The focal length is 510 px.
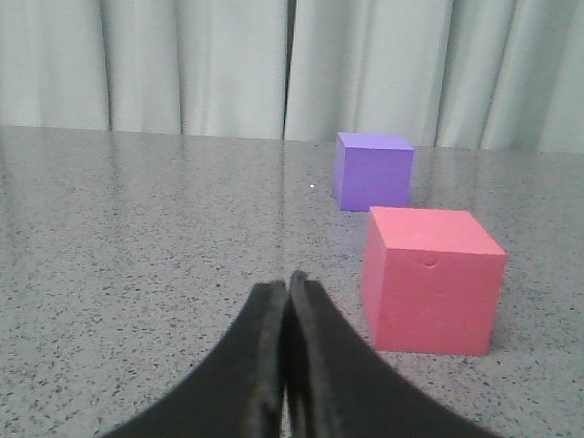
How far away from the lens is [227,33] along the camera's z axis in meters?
0.663

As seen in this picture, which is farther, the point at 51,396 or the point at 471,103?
the point at 471,103

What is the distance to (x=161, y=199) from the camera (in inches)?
18.74

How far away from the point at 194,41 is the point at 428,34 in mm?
304

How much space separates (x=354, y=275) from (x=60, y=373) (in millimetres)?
189

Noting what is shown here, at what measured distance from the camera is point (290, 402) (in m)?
0.105

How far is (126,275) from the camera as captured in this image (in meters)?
0.339

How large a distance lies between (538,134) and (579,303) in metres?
0.459

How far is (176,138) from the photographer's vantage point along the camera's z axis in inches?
27.44

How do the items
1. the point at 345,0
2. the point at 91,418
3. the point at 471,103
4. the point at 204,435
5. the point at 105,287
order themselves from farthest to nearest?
the point at 471,103 > the point at 345,0 > the point at 105,287 > the point at 91,418 > the point at 204,435

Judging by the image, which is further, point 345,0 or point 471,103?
point 471,103

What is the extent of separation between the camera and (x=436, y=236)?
0.273m

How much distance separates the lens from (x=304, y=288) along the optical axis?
11.6 cm

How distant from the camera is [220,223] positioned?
0.430 meters

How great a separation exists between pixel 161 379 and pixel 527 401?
17.2 cm

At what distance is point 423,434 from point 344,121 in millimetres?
686

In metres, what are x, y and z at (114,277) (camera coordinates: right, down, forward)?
(-0.115, 0.038, 0.336)

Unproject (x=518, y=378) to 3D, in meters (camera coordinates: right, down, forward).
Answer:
(0.112, 0.079, 0.264)

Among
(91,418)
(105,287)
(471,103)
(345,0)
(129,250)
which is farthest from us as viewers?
(471,103)

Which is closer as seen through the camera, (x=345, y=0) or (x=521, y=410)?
(x=521, y=410)

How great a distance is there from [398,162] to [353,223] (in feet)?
0.226

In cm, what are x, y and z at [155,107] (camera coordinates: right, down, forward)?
(-18.6, -15.1, 69.3)

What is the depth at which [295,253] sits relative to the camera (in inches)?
15.06
